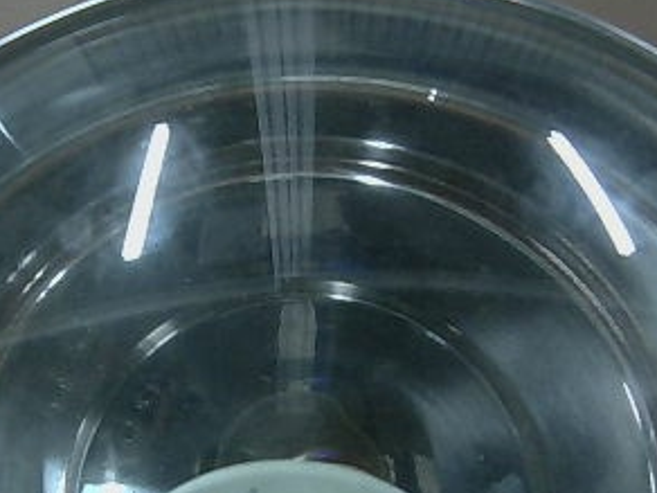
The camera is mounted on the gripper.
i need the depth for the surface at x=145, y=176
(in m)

about 0.230m

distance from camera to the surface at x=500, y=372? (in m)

about 0.259m

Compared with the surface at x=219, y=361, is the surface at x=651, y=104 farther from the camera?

no

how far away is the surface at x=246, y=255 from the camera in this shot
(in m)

about 0.256m

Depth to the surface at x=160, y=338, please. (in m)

about 0.261m

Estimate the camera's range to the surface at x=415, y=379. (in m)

about 0.265m

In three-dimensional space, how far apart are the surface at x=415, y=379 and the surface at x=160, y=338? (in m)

about 0.065m

